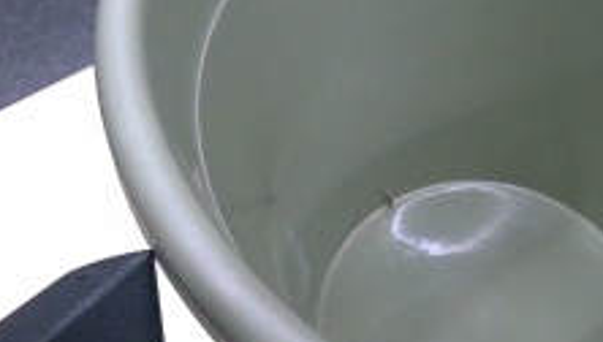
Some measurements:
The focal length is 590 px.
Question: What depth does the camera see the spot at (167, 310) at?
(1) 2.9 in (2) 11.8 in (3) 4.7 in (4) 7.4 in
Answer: (2)

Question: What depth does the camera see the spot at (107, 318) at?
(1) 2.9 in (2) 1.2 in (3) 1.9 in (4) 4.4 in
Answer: (1)

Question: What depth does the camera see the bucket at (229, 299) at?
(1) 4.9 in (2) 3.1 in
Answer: (2)

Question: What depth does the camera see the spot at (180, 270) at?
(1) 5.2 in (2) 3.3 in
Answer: (2)

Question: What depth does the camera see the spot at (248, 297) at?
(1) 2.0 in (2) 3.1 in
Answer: (2)

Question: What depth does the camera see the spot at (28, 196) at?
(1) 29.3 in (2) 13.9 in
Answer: (2)

